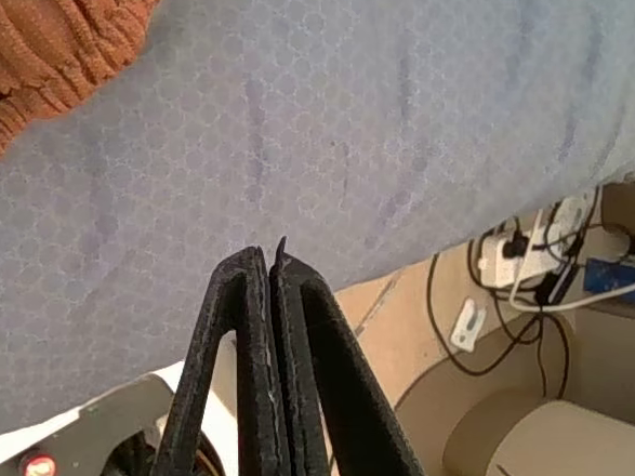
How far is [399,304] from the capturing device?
1142 millimetres

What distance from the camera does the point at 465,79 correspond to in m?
0.296

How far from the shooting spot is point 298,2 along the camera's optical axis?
0.227 meters

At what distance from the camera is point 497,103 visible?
1.035 feet

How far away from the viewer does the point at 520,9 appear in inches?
12.05

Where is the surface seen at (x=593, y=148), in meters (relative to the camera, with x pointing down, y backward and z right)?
(-0.045, -0.399, 0.141)

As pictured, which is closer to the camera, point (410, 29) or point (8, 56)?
point (8, 56)

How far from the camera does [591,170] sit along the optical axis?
418 millimetres

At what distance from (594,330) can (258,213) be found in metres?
1.277

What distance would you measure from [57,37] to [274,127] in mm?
111

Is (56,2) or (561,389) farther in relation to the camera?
(561,389)

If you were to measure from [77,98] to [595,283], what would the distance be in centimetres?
142.0

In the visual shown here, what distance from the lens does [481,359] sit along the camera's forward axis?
1.332m

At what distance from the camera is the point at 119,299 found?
216 mm

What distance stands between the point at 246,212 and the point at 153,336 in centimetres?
5.4

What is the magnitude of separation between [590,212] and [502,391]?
36.7cm

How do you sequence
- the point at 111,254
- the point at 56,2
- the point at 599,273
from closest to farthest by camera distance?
the point at 56,2, the point at 111,254, the point at 599,273

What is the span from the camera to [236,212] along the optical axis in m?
0.236

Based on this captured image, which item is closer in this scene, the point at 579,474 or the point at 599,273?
the point at 579,474

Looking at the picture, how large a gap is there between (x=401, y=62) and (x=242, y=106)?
7.2 centimetres

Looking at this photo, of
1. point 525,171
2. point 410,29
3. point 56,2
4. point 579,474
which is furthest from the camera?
point 579,474

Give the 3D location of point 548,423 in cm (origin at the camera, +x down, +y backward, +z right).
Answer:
(31.4, -123.7, 38.3)

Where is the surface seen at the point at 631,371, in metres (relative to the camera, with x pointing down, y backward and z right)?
(0.243, -1.350, 0.554)
